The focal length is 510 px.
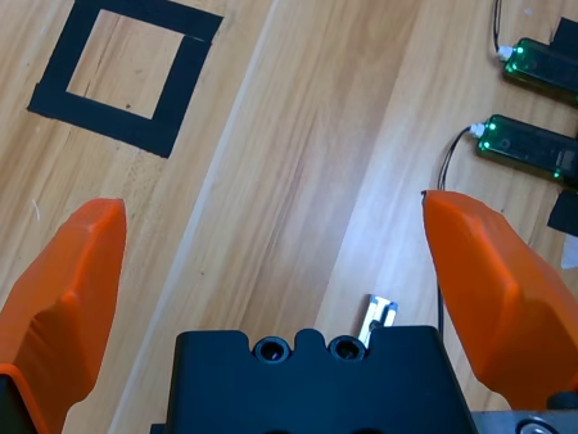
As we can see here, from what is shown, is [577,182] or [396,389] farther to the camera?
[577,182]

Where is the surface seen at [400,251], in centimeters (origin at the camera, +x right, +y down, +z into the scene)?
(6.4, 2.0, 30.5)

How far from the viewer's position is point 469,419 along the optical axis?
0.072 metres

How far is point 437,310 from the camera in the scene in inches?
11.84

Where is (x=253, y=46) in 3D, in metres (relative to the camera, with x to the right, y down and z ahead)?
(-0.023, -0.110, 0.320)

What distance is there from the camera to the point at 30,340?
0.085m

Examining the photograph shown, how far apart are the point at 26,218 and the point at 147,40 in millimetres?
140

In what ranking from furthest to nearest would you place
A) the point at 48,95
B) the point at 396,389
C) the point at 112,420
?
the point at 48,95, the point at 112,420, the point at 396,389

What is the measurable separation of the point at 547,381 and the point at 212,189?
237 mm

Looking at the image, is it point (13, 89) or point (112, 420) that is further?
point (13, 89)

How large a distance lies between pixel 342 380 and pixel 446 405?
14 mm

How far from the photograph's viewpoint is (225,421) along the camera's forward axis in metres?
0.070

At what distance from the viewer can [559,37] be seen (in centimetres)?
32.1

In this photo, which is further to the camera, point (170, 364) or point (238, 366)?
point (170, 364)

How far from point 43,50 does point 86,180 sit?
9.7cm

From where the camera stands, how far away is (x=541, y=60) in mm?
306

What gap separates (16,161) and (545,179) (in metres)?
0.328

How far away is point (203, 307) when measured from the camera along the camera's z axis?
301 millimetres

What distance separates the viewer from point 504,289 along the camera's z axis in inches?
3.97

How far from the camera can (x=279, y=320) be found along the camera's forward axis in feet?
0.984

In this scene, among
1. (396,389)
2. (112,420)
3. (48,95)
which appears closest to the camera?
(396,389)

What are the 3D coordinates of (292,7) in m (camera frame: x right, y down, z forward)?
(0.002, -0.138, 0.324)

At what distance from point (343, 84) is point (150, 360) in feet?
0.672
